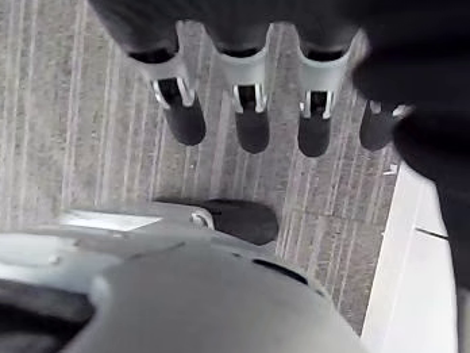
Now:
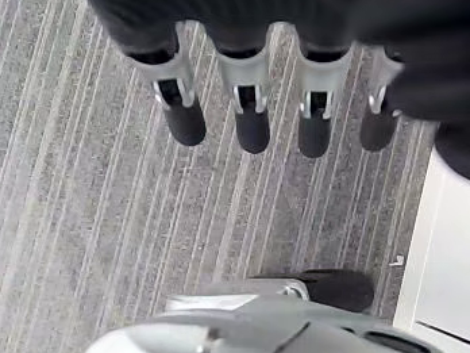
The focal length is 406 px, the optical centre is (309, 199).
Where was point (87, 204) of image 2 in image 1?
[54, 121]
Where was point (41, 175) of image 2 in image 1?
out of view
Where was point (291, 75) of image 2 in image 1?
out of view
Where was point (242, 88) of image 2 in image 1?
on the gripper
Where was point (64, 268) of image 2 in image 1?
[41, 195]
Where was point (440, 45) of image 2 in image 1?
on the gripper
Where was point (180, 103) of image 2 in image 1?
on the gripper
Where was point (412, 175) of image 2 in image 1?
hidden
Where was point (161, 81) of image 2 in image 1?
on the gripper
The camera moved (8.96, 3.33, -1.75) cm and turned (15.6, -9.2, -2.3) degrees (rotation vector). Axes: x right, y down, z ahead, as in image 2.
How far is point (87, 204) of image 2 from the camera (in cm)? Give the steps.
Match in image 1: (54, 121)
Lens distortion: small
Without the rotation = (54, 121) rotated by (-15.6, 9.2, 2.3) degrees = (142, 227)
Parallax in x = 142 - 87 = 55 px
Pixels from centre = 142 - 309 = -167 px
Depth = (focal length * move right - pixels from centre * move ahead) / parallax = (406 * 8.96 - (-167) * (-1.75)) / 55 = (3637.76 - 292.25) / 55 = 3345.51 / 55 = 60.8 cm
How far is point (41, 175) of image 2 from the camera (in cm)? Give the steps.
Match in image 1: out of view, so can't triangulate
Depth by eye ≈ 61.0 cm
